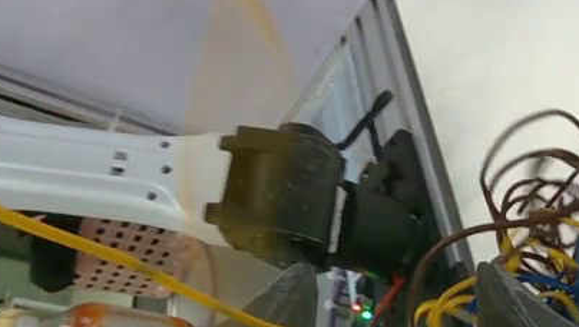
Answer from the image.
<question>Distance from camera to pixel (406, 234) minus distance to pixel (528, 316): what is it? In cm, please. Leave out the unit.</question>
<answer>33.2</answer>
<question>What's the depth of pixel (155, 233) in this frame? In cm, please. Leave out the unit.</question>
<answer>85.2</answer>
<question>Give me the depth of pixel (396, 313). In cm, please. Leave out the unit.</question>
<answer>43.7</answer>
